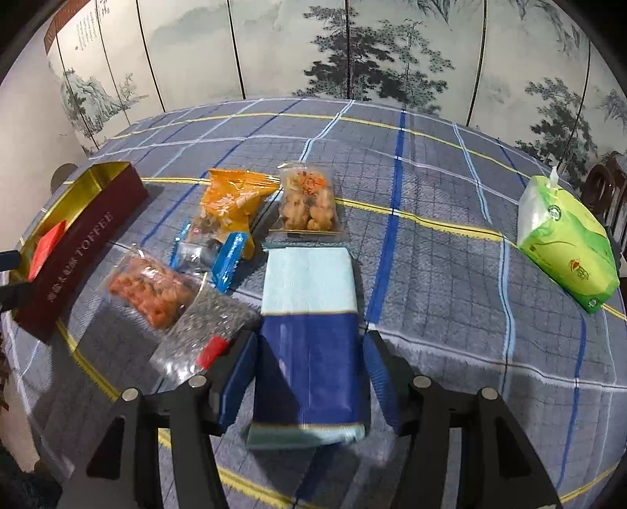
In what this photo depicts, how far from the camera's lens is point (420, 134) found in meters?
0.29

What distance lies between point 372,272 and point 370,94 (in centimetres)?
87.8

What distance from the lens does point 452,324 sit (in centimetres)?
13.0

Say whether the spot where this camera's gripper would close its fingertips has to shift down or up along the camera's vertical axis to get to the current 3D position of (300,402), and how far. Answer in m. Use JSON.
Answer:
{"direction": "down", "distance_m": 0.020}

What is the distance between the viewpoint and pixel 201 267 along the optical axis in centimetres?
15.2

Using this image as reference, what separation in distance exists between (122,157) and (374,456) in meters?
0.61

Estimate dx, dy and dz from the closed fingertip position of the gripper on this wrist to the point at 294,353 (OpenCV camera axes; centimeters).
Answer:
(-0.8, 0.1, -2.5)

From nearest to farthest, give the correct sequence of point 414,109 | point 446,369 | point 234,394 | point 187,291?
1. point 234,394
2. point 446,369
3. point 187,291
4. point 414,109

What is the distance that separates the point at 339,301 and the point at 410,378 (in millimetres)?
57

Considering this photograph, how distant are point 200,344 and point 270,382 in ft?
0.14

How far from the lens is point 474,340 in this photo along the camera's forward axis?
0.12 m

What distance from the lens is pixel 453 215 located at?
17.5 cm

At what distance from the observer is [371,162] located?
0.22 m

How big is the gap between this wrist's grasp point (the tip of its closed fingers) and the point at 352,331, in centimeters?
2.8

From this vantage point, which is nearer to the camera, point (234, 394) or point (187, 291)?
point (234, 394)

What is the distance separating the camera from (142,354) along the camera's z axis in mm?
129

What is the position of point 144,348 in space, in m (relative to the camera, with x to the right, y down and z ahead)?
(-0.113, 0.054, 0.132)

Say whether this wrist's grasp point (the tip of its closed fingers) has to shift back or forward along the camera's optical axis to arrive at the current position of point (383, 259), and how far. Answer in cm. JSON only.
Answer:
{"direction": "forward", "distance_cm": 3.3}

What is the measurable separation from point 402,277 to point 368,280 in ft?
0.08

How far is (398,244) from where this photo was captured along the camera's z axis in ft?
0.55

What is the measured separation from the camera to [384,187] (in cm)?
20.6

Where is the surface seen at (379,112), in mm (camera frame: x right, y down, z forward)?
(125, -281, 348)

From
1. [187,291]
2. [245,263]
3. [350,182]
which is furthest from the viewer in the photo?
[350,182]

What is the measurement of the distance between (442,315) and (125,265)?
0.24 m

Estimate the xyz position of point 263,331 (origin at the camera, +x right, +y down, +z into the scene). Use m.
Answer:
(-0.022, 0.030, 0.114)

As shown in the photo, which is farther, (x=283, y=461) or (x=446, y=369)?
(x=446, y=369)

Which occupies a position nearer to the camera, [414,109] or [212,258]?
[212,258]
